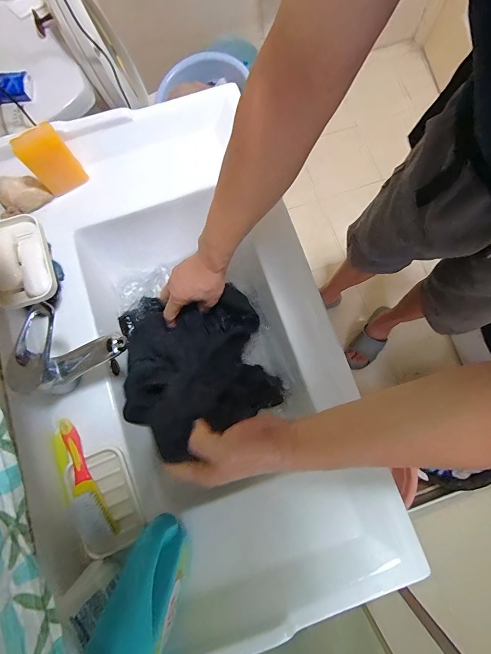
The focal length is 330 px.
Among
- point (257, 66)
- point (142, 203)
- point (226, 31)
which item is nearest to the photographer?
point (257, 66)

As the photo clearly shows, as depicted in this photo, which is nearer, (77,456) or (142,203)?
(77,456)

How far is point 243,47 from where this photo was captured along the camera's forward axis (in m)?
1.30

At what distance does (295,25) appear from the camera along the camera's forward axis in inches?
11.19

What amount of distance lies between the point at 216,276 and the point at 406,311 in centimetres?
85.4

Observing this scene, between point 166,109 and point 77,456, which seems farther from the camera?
point 166,109

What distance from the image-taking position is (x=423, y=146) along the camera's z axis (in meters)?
0.57

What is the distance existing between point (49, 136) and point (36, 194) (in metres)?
0.10

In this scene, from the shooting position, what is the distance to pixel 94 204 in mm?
577

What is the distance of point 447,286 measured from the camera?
2.509 feet

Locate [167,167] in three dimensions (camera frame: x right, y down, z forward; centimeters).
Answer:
(-14.1, -29.1, 59.6)

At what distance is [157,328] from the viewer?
57.8cm

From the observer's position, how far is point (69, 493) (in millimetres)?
441

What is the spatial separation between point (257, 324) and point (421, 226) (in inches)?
14.32

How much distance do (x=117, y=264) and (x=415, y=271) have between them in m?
1.12

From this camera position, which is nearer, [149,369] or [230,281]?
[149,369]

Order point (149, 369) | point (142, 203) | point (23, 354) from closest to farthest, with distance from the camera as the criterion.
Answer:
point (23, 354) → point (149, 369) → point (142, 203)

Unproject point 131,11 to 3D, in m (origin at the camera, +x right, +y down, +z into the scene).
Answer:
(-0.381, -1.059, 1.098)

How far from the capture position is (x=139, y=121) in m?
0.56

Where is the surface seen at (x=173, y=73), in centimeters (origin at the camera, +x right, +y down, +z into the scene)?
(-23.4, -82.7, 106.9)

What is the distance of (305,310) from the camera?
2.011 ft

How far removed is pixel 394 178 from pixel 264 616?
31.40 inches

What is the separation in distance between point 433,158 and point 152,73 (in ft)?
3.97
